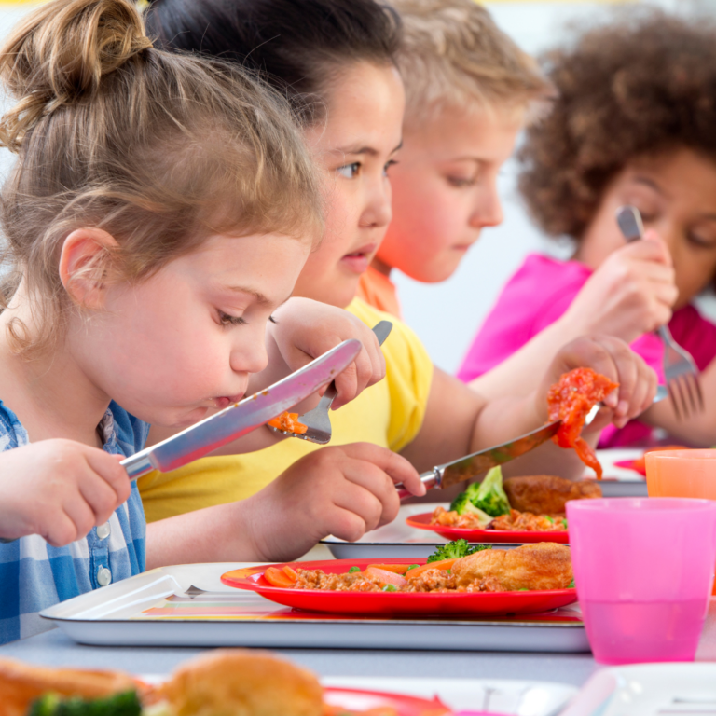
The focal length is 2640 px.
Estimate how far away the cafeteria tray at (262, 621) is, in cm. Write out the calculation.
Edge pixels: (41, 611), (582, 618)
True span ≈ 30.7 cm
Span in the image = sqrt((582 - 41)^2 + (618 - 611)^2) = 541 px
Depth = focal length * true span / span in the image = 2640 * 30.7 / 541 = 149.8 cm
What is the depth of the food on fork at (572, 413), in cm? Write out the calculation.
Edge pixels: (616, 382), (598, 479)
True span ≈ 7.8 cm
Span in the image = sqrt((616 - 598)^2 + (479 - 382)^2) = 99 px
Depth = focal length * true span / span in the image = 2640 * 7.8 / 99 = 208.0 cm
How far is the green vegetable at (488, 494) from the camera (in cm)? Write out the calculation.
Edge pixels: (490, 468), (501, 514)
True span ≈ 3.6 cm
Span in the image = sqrt((501 - 490)^2 + (514 - 468)^2) = 47 px
Depth = focal length * true span / span in the image = 2640 * 3.6 / 47 = 202.2 cm
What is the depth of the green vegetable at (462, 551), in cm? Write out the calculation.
Edge pixels: (427, 559), (490, 544)
True span ≈ 4.1 cm
Span in the image = sqrt((490 - 427)^2 + (559 - 544)^2) = 65 px
Depth = focal length * true span / span in the image = 2640 * 4.1 / 65 = 166.5 cm
